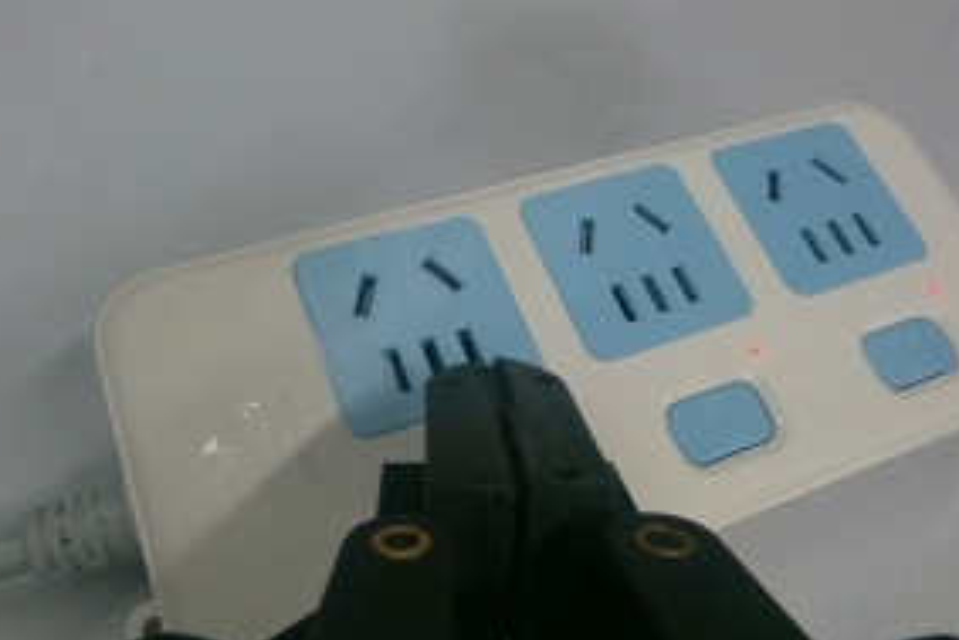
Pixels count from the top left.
If the robot kept only the left half of the image, would the power strip seen at <747, 275> still be visible? Answer: No.
Assuming grippers parked at each side edge of the image and the closer one picks things up, will the right gripper pick up the small blue switch seen at <723, 424>? Answer: Yes.
Scanning the photo from its left edge to its right, does the centre come after or before the small blue switch seen at <723, 424>? Answer: Before.
